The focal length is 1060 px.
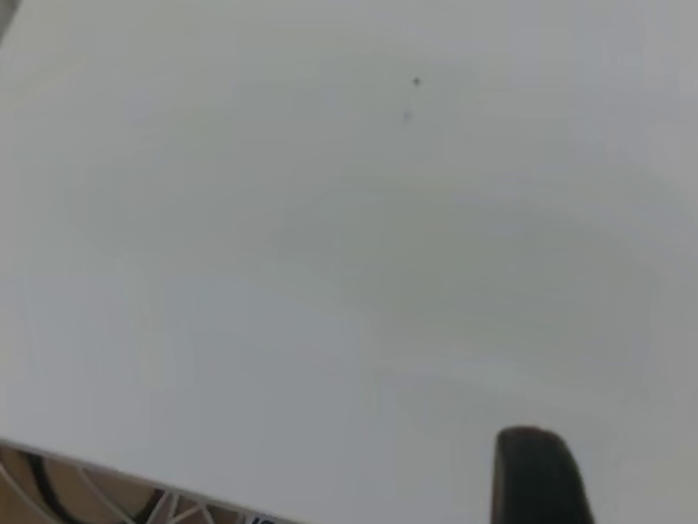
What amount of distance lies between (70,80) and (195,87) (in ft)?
0.217

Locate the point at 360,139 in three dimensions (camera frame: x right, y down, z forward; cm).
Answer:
(0.6, -6.3, 54.4)

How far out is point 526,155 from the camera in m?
0.537

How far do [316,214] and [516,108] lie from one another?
0.119m

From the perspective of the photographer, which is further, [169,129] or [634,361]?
[169,129]

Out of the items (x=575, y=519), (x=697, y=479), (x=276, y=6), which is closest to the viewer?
(x=575, y=519)

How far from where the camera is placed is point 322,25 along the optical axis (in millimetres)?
573

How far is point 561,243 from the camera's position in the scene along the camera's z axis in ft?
1.696

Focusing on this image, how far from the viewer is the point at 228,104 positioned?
0.555m

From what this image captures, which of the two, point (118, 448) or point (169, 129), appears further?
point (169, 129)

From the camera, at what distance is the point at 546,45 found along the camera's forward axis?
565mm

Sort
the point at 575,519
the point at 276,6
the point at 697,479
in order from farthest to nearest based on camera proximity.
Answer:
1. the point at 276,6
2. the point at 697,479
3. the point at 575,519

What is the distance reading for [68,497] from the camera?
1.559 metres

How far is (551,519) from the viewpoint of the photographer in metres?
0.103

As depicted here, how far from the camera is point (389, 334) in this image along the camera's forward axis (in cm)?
50.0

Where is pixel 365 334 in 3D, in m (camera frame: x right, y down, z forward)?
(0.008, 0.034, 0.500)

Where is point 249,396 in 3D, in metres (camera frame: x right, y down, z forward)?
(-0.046, 0.062, 0.489)

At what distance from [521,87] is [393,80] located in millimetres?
67

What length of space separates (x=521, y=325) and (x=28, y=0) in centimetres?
32.1

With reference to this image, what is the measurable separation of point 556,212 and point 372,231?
9.1cm

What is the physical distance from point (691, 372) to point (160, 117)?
0.954 ft

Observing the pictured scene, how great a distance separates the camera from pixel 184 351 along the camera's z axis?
19.65 inches

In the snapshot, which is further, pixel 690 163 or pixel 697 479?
pixel 690 163
